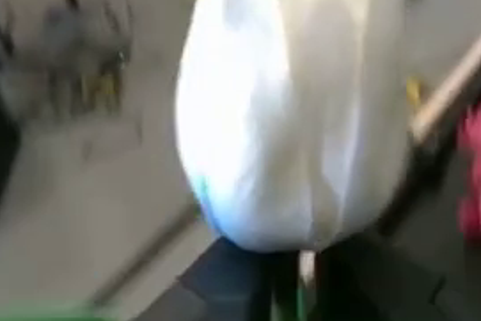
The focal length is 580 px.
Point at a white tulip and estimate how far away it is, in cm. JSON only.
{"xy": [293, 89], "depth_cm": 7.7}
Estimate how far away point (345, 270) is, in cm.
8.3
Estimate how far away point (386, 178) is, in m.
0.08
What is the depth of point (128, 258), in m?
1.73
